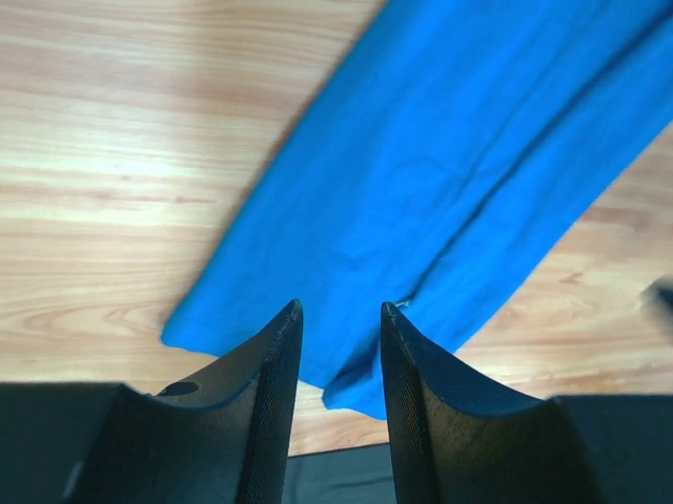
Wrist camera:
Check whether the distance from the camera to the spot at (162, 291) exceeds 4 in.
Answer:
yep
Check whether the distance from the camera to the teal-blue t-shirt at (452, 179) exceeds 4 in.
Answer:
yep
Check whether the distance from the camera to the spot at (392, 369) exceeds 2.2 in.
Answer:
yep
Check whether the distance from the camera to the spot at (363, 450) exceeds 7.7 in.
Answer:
yep
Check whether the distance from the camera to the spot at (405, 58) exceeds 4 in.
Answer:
yep
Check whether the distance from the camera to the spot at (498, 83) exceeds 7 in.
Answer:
yep
